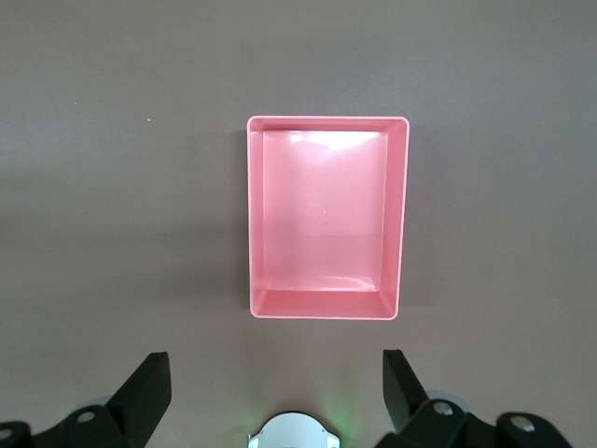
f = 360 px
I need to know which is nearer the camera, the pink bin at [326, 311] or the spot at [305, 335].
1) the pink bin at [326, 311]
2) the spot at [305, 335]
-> 1)
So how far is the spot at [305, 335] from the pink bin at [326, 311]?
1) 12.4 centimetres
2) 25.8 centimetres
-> 1)
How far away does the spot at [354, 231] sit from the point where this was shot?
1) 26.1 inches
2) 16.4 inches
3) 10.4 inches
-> 1)
